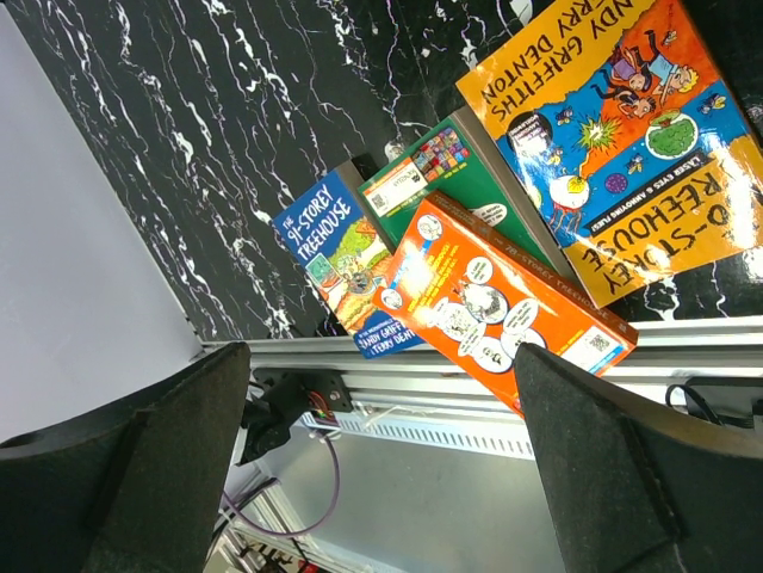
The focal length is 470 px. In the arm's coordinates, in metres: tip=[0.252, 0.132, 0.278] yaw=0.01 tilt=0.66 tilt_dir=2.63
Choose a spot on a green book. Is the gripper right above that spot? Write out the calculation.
Green book: at (457, 160)
Spot straight below the gripper: (579, 161)
Gap right in the picture: about -0.089 m
Gap up in the picture: about -0.012 m
Picture right, in the arm's axes = (cos(yaw), sin(yaw)) = (cos(0.01), sin(0.01)) = (1.000, 0.010)
Picture up, in the arm's axes = (-sin(yaw), cos(yaw)) = (-0.010, 1.000)
Move = gap right * picture right + gap up * picture up = -0.089 * (1.000, 0.010) + (-0.012) * (-0.010, 1.000) = (-0.089, -0.013) m
New position = tip + move = (0.252, 0.132) + (-0.089, -0.013) = (0.163, 0.119) m
Distance to move = sqrt((-0.089)^2 + (-0.013)^2) = 0.090 m
Lined up (within 0.02 m)? 0.090 >= 0.02, so no
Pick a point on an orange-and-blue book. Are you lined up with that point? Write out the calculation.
Orange-and-blue book: at (605, 104)
Spot straight below the gripper: (579, 161)
Gap right in the picture: about 0.008 m
Gap up in the picture: about 0.038 m
Picture right, in the arm's axes = (cos(yaw), sin(yaw)) = (cos(0.01), sin(0.01)) = (1.000, 0.010)
Picture up, in the arm's axes = (-sin(yaw), cos(yaw)) = (-0.010, 1.000)
Move = gap right * picture right + gap up * picture up = 0.008 * (1.000, 0.010) + 0.038 * (-0.010, 1.000) = (0.008, 0.038) m
New position = tip + move = (0.252, 0.132) + (0.008, 0.038) = (0.260, 0.170) m
Distance to move = sqrt(0.008^2 + 0.038^2) = 0.039 m
Lined up (within 0.02 m)? 0.039 >= 0.02, so no
